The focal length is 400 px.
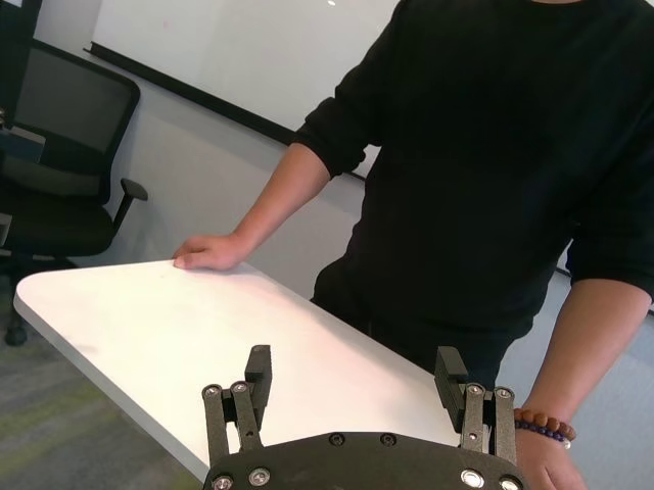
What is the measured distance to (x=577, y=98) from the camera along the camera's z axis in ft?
1.606

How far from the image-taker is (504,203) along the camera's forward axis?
556 millimetres

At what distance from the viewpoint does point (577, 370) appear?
0.475 m

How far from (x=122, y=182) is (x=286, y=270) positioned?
771mm

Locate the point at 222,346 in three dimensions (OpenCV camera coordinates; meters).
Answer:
(-0.121, 0.115, 0.465)

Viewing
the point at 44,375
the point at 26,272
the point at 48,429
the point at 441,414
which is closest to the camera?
the point at 441,414

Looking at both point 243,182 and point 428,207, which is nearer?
point 428,207

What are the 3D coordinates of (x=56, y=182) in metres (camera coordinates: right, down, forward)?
(-1.120, -0.270, 1.654)

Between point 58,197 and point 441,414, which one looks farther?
point 58,197

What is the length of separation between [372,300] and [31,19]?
2.224 m

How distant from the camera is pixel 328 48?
1372 mm

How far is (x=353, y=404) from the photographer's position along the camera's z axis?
0.462 meters

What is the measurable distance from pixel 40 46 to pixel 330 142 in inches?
61.75

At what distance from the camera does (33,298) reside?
0.404 metres

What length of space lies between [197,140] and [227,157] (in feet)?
0.543

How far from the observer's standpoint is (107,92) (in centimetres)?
168.4

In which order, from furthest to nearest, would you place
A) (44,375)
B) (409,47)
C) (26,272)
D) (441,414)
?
(26,272) > (44,375) > (409,47) > (441,414)

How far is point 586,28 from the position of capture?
1.582 feet

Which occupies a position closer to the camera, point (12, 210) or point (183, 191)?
point (12, 210)

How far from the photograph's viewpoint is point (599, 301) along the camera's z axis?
503mm

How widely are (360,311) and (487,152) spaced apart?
13.90 inches

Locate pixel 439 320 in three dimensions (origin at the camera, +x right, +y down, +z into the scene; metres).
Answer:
(0.183, 0.118, 0.651)

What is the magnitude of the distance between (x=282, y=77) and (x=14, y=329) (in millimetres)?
1296
